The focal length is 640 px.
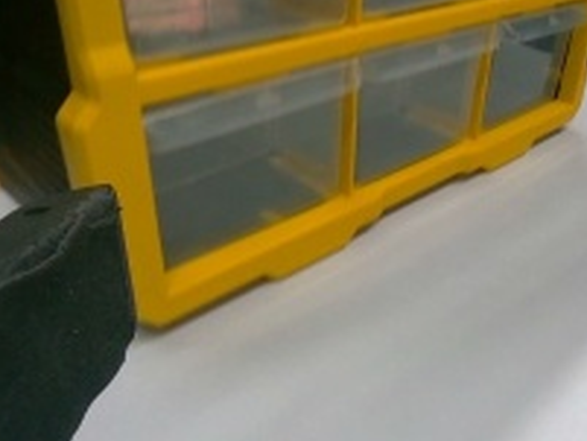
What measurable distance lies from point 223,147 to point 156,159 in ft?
0.106

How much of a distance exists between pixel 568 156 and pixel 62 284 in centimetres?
45.9

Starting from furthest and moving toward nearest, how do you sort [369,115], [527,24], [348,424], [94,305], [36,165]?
[527,24] > [369,115] > [36,165] > [348,424] > [94,305]

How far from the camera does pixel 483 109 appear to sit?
16.34 inches

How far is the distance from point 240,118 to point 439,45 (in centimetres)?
13.7

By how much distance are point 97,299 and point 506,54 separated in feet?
1.272

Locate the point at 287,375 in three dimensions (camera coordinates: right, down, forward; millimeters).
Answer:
(-2, 68, 281)

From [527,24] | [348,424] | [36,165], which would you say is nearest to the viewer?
[348,424]

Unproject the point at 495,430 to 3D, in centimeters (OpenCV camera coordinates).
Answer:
(8.2, 8.6, 24.9)

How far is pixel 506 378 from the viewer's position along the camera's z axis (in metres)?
0.274

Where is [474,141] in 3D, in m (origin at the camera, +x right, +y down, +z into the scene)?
(0.125, -0.055, 0.425)

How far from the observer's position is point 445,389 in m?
0.270

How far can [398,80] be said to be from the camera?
356 mm

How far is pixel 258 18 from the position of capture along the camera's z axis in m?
0.278

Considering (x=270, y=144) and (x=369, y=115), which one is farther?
(x=369, y=115)

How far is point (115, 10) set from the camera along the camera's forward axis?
22.8 cm

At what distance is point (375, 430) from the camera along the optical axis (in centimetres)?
25.2

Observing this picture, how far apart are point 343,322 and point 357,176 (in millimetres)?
95

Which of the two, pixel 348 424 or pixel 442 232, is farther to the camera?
pixel 442 232

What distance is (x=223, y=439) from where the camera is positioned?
253 mm

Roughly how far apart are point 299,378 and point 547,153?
0.978 ft

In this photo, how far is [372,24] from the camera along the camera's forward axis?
317mm
